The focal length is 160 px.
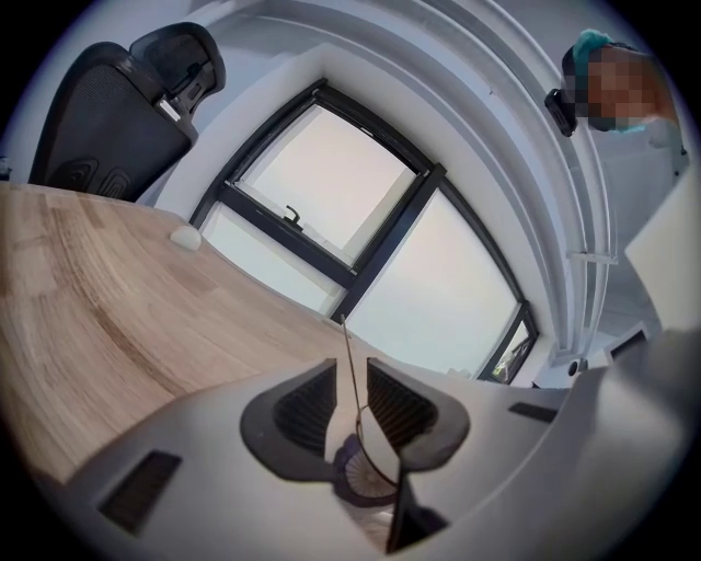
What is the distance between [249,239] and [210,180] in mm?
339

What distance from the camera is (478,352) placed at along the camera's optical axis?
1.23 metres

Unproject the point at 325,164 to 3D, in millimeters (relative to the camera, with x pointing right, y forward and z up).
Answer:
(-130, 753, 601)

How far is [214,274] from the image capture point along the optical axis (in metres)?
0.28

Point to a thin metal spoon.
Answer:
[348, 356]

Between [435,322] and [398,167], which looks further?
[435,322]

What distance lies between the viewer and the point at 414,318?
1009mm

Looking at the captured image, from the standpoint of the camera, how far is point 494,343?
1278 millimetres

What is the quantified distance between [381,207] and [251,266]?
74.7 centimetres

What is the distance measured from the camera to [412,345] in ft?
3.42

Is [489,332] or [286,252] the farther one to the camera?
[489,332]

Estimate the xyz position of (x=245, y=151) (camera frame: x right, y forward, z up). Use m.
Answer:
(-0.500, 0.589, 0.613)

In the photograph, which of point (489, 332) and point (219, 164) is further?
point (489, 332)

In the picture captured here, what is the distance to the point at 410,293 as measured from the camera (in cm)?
97.3

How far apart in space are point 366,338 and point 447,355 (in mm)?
742

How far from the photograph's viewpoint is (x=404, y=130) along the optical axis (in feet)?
2.35

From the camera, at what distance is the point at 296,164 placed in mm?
722

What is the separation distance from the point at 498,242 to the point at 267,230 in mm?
1513
